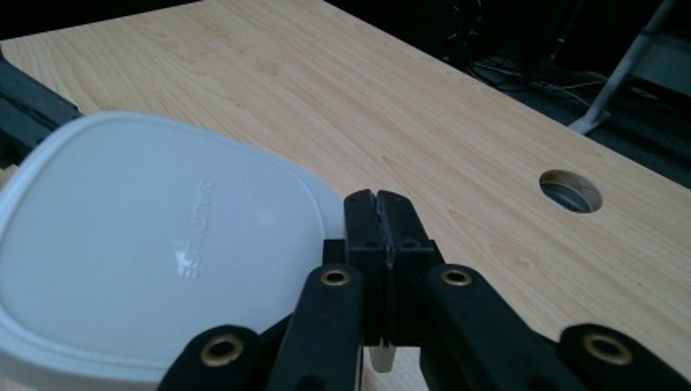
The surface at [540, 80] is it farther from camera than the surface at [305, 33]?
Yes
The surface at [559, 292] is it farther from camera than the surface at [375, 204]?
Yes
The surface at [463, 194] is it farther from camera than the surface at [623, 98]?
No
